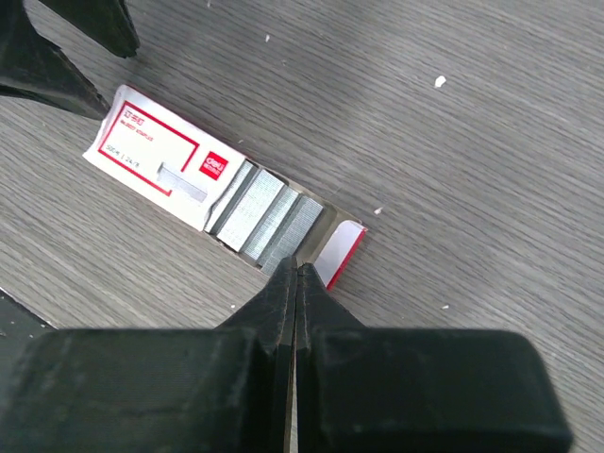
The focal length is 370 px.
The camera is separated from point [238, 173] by 6 inches.
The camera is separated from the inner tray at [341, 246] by 6 inches.
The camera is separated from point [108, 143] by 7 inches.
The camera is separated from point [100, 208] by 7 inches.
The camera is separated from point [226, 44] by 7 inches.
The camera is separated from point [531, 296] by 6 inches.
